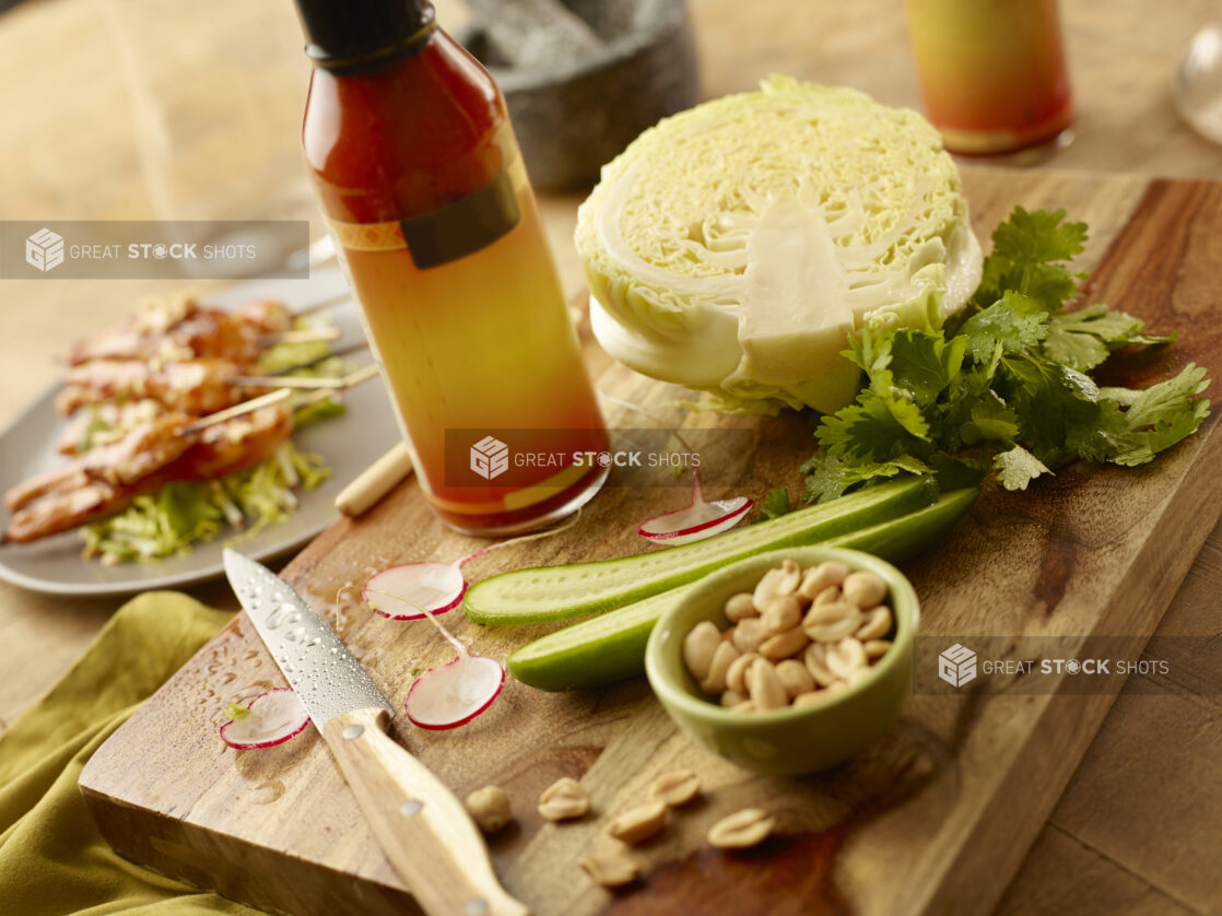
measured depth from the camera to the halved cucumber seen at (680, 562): 55.6 cm.
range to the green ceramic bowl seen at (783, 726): 46.5 cm.
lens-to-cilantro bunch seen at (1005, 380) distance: 56.7 cm.
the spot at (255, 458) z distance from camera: 71.7 cm.
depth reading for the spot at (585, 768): 51.8 cm.
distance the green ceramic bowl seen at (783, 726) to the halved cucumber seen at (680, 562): 10.0 cm.
